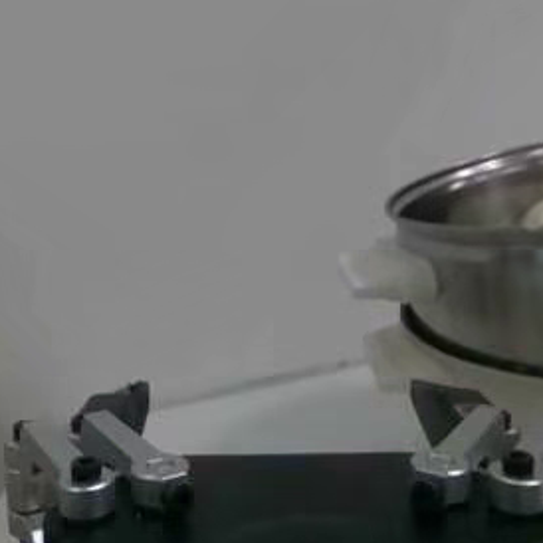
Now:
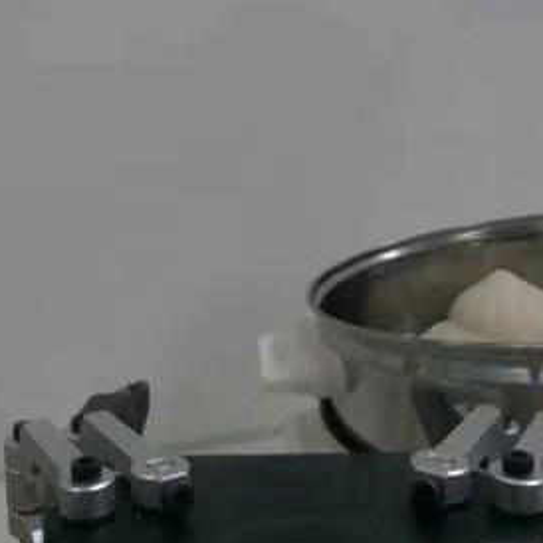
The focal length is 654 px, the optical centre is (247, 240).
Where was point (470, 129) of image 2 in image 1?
[520, 56]
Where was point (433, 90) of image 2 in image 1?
[481, 17]
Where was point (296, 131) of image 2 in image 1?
[345, 68]
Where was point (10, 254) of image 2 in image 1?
[71, 205]
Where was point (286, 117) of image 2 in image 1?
[334, 54]
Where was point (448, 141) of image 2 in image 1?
[498, 69]
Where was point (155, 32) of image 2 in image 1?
out of view
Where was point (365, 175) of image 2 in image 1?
[415, 108]
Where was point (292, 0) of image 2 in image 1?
out of view
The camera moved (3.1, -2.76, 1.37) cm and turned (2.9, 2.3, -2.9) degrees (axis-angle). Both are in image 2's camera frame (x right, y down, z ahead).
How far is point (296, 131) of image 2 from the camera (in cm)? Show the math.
Same point in image 1: (345, 68)
Lens distortion: small
Corrected for the turn = (345, 68) rotated by (-2.9, -2.3, 2.9) degrees = (325, 108)
Parallax in x = 325 − 296 = 29 px
Pixels from centre = 325 − 247 = 78 px
Depth = (focal length × move right − pixels from centre × move ahead) / parallax = (654 × 3.1 − 78 × 1.37) / 29 = (2027.4 − 106.86) / 29 = 1920.54 / 29 = 66.2 cm
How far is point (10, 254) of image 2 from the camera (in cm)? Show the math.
Same point in image 1: (71, 205)
Lens distortion: small
Corrected for the turn = (71, 205) rotated by (-2.9, -2.3, 2.9) degrees = (44, 228)
Parallax in x = 44 − 10 = 34 px
Pixels from centre = 44 − 247 = -203 px
Depth = (focal length × move right − pixels from centre × move ahead) / parallax = (654 × 3.1 − (-203) × 1.37) / 34 = (2027.4 − (-278.11)) / 34 = 2305.51 / 34 = 67.8 cm
